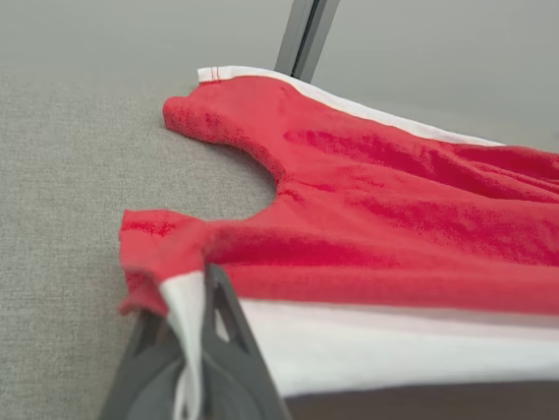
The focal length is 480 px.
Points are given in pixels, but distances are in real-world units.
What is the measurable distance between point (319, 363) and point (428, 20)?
0.75 meters

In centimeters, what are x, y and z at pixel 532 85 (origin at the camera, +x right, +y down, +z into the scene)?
(41.8, -20.7, 89.3)

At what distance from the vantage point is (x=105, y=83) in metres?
0.38

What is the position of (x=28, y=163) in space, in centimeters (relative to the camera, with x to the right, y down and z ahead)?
(-13.9, -2.6, 25.2)

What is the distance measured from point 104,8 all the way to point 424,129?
479 mm

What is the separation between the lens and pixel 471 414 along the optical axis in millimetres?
203

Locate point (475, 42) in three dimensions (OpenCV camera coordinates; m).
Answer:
(0.297, -0.257, 0.818)

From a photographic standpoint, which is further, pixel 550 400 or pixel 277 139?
pixel 277 139

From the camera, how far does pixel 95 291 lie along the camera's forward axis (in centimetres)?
19.2

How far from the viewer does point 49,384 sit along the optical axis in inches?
6.10

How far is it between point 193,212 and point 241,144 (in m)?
0.08

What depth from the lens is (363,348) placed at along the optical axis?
134 mm

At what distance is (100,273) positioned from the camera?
7.89 inches

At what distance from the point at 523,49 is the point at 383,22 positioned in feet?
0.82

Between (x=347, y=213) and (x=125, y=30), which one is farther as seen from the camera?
(x=125, y=30)

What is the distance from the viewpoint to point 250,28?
28.01 inches

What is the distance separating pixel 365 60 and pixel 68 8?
0.44m

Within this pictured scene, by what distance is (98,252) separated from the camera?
21.1 centimetres

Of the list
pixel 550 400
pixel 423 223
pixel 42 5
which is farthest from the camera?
pixel 42 5

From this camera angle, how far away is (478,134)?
460 millimetres

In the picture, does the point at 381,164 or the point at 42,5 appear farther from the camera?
the point at 42,5

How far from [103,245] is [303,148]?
0.494ft

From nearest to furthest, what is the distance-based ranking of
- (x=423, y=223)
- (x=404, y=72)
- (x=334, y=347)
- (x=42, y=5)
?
(x=334, y=347) < (x=423, y=223) < (x=42, y=5) < (x=404, y=72)
